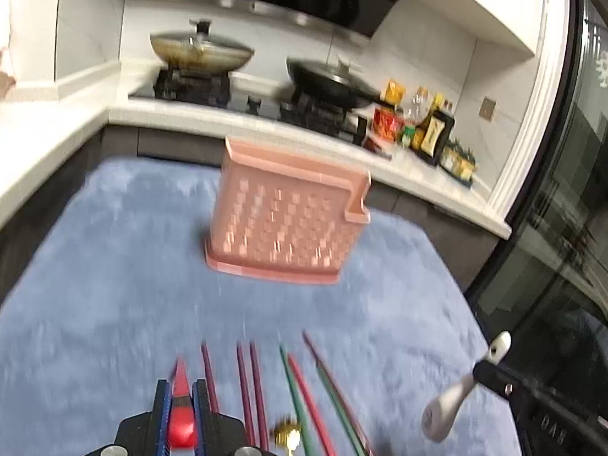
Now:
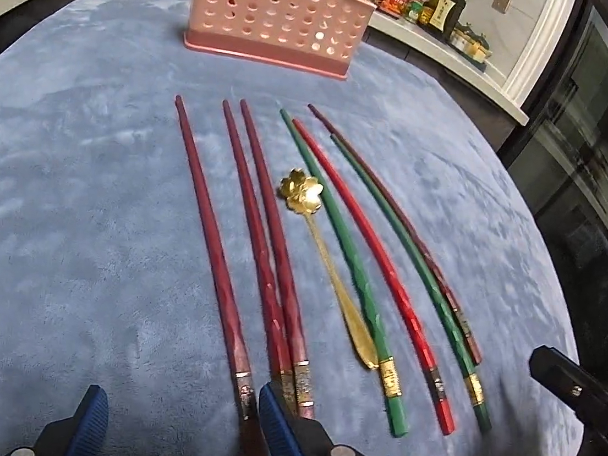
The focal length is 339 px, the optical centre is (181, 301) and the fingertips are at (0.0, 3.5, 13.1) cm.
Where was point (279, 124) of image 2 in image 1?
[278, 363]
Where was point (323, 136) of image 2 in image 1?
[310, 368]
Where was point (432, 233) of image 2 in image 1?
[383, 436]
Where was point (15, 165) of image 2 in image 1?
[88, 408]
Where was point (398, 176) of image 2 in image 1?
[365, 390]
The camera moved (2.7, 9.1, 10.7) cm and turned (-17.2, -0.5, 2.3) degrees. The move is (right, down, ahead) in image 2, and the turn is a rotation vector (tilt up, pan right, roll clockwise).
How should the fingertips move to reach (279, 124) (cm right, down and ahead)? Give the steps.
Match in image 1: (278, 363)
Lens distortion: too large to triangulate
Estimated depth ~ 22.3 cm
Right of the camera ~ 7.4 cm
Down from the camera ~ -13.4 cm
From the fingertips = (right, down, depth) - fingertips = (7.4, -13.4, 22.3) - (0.0, 3.5, 13.1) = (7.4, -16.9, 9.2) cm
Between the fingers? no
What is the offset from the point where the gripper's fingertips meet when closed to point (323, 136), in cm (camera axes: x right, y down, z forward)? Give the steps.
Match in image 1: (310, 368)
Lens distortion: too large to triangulate
Estimated depth ~ 22.4 cm
Right of the camera ~ 11.0 cm
Down from the camera ~ -12.8 cm
From the fingertips = (right, down, depth) - fingertips = (11.0, -12.8, 22.4) - (0.0, 3.5, 13.1) = (11.0, -16.3, 9.3) cm
Between the fingers? no
